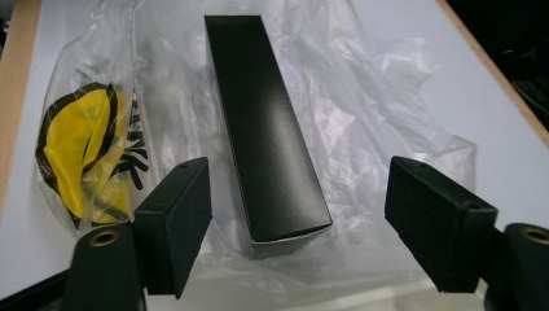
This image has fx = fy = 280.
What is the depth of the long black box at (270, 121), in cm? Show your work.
Actual span ≈ 4.6 cm
Opposite edges: (228, 133), (294, 116)
Span in pixels = √((294 − 228)² + (133 − 116)²) = 68 px
Depth = focal length × actual span / span in pixels = 280 × 4.6 / 68 = 18.9 cm
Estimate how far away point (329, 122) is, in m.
0.240
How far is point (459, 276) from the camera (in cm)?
6.7
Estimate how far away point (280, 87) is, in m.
0.199
